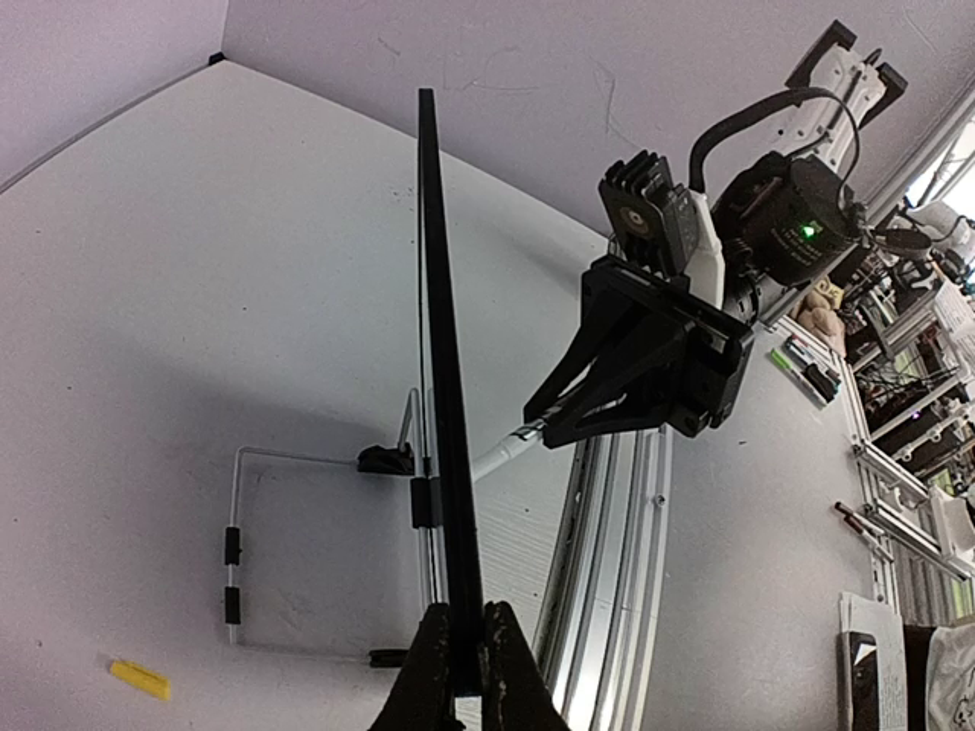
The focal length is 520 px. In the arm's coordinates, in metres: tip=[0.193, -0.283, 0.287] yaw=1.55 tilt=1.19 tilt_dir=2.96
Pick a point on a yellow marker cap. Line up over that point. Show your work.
Yellow marker cap: pixel (127, 670)
Going straight down, the gripper lands at: (324, 686)
Gap right in the picture ≈ -0.136 m
Gap up in the picture ≈ -0.020 m (measured in the arm's xy plane; from this camera angle, the point appears above the landing spot)
Picture right, in the arm's axes = (cos(yaw), sin(yaw)) = (cos(1.55), sin(1.55)) = (0.021, 1.000)
Picture up, in the arm's axes = (-sin(yaw), cos(yaw)) = (-1.000, 0.021)
Move = gap right × picture right + gap up × picture up = -0.136 × (0.021, 1.000) + (-0.020) × (-1.000, 0.021) = (0.017, -0.136) m
Target = tip + move = (0.193, -0.283) + (0.017, -0.136) = (0.210, -0.419) m
Length of the move = √(0.017² + (-0.136)²) = 0.137 m
Lined up already (within 0.02 m)? 0.137 ≥ 0.02, so no
